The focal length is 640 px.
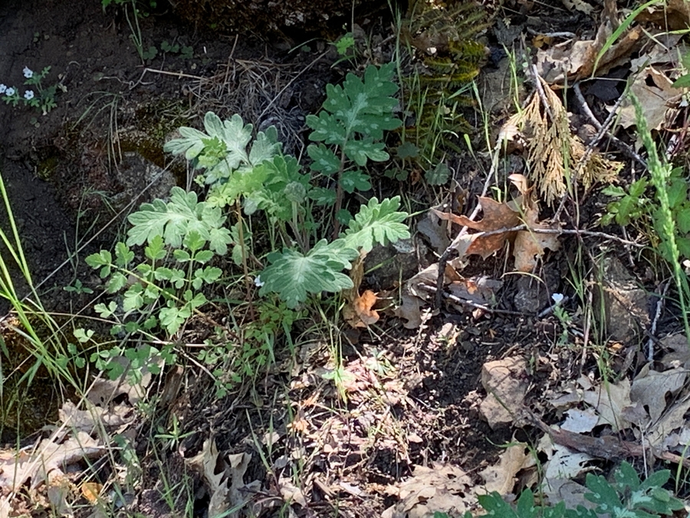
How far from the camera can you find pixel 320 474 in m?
2.00

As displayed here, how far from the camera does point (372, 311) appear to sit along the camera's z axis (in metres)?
2.24

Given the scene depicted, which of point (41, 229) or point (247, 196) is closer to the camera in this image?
point (247, 196)

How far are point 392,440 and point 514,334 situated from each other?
1.72 feet

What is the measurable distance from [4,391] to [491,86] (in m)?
2.17

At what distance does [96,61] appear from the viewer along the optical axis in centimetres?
267

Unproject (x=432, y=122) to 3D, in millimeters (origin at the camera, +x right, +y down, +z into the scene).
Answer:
(325, -505, 2373)

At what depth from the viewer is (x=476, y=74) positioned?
239 centimetres

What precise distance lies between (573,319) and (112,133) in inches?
74.2

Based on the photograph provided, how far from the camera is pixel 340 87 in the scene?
2.29 m

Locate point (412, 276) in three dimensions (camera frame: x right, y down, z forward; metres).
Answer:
(0.24, 0.06, 2.31)

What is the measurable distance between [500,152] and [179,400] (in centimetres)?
146

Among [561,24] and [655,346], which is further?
[561,24]

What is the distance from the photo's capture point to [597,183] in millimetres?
2189

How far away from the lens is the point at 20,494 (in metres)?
2.23

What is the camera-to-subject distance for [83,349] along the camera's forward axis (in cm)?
248

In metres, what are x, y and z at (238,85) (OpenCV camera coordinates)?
(-0.43, -0.69, 2.57)

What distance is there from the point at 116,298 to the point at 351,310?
0.95m

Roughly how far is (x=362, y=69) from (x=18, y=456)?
6.23 ft

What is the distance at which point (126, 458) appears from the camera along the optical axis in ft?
7.29
